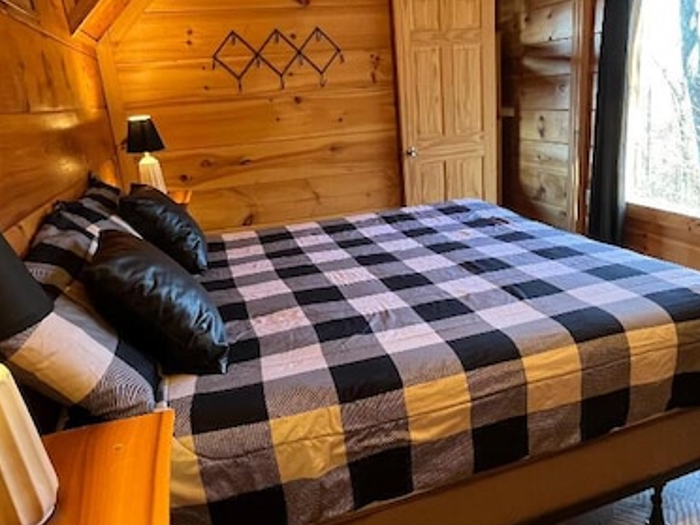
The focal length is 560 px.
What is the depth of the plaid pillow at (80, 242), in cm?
149.4
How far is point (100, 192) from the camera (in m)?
2.30
